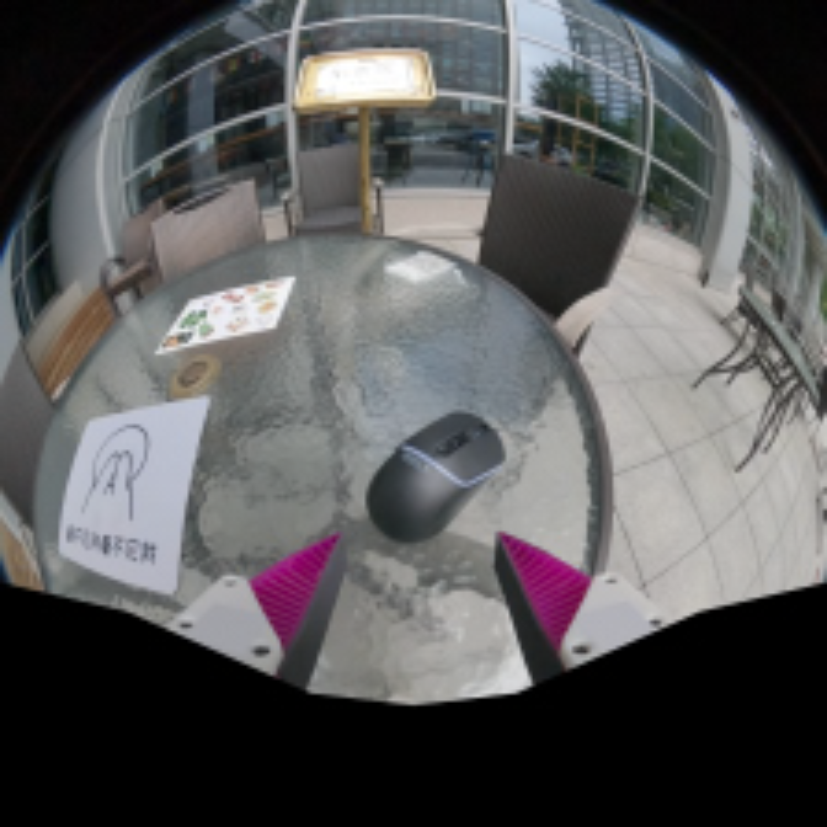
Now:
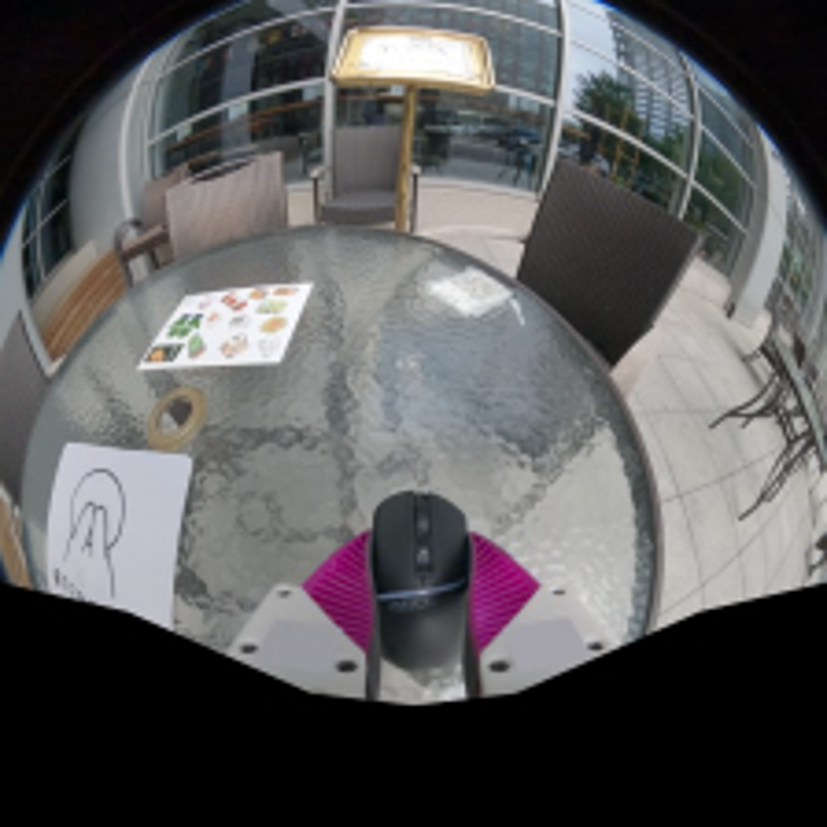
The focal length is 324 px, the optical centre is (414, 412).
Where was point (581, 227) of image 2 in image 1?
[529, 211]
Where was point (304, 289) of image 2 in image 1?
[289, 281]
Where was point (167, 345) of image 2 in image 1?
[180, 333]
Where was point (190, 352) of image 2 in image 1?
[201, 334]
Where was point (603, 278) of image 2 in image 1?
[555, 254]
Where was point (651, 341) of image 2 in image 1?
[600, 297]
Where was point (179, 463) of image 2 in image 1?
[198, 405]
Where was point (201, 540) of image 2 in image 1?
[216, 450]
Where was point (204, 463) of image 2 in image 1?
[220, 399]
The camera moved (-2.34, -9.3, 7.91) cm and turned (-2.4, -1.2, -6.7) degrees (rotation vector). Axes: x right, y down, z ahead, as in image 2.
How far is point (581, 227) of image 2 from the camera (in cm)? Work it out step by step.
Same point in image 1: (529, 211)
Lens distortion: too large to triangulate
Estimated depth ≈ 74.3 cm
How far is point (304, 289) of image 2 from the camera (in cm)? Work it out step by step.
Same point in image 1: (289, 281)
Lens distortion: too large to triangulate
Estimated depth ≈ 37.9 cm
